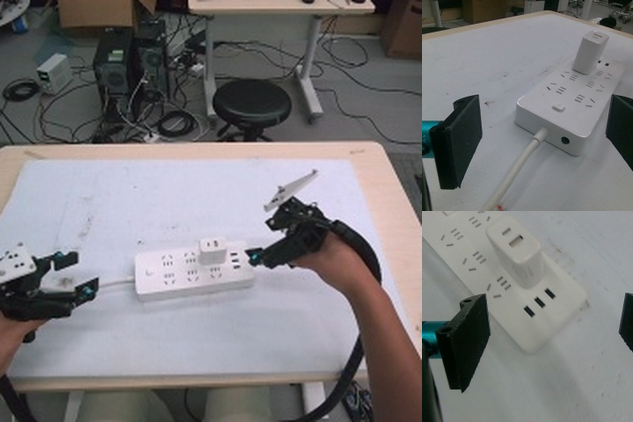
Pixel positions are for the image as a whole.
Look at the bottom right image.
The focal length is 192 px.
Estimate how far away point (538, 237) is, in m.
0.249
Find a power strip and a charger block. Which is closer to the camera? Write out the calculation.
Power strip: at (528, 303), depth ≈ 18.8 cm
Charger block: at (517, 251), depth ≈ 15.5 cm
Comparison: 15.5 < 18.8
Closer: charger block
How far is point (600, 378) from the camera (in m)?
0.195
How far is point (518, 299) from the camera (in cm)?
19.0
